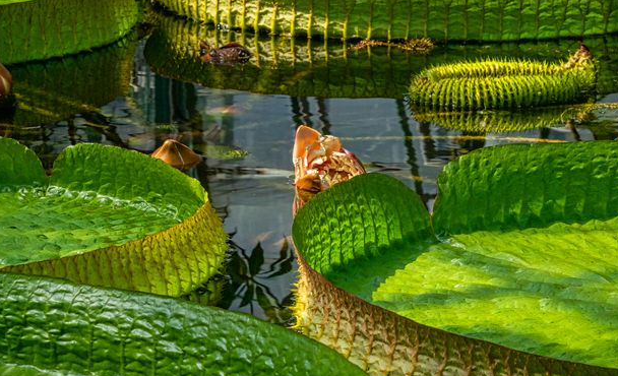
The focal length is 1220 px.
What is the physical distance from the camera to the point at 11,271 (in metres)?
2.54

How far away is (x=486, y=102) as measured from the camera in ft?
15.7

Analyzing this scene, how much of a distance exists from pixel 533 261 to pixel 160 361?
1.08 meters

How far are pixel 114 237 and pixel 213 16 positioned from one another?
3.15 meters

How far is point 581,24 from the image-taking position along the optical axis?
5904 millimetres

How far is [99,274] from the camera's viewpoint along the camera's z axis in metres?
2.82

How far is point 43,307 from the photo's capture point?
2378 mm

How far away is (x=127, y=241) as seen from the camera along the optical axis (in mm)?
3082

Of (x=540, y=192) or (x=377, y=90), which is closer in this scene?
(x=540, y=192)

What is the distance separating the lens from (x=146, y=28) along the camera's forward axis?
6.25 metres

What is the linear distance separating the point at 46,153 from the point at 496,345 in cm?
230

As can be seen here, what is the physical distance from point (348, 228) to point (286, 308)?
0.25m

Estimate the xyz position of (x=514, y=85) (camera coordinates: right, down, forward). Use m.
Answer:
(0.80, -0.40, 4.78)

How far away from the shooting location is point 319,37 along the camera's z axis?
5.94 meters

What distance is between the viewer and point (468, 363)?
7.84 ft

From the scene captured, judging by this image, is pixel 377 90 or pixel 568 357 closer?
pixel 568 357

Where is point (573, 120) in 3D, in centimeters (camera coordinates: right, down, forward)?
(101, -26, 468)

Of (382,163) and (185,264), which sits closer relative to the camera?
(185,264)

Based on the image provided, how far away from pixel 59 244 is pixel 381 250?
819mm

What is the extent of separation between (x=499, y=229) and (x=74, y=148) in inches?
48.2

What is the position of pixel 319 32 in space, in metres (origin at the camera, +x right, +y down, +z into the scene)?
(0.05, -0.75, 5.91)

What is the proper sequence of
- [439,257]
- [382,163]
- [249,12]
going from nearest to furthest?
[439,257] < [382,163] < [249,12]

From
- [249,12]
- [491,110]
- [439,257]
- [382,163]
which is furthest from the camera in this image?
[249,12]
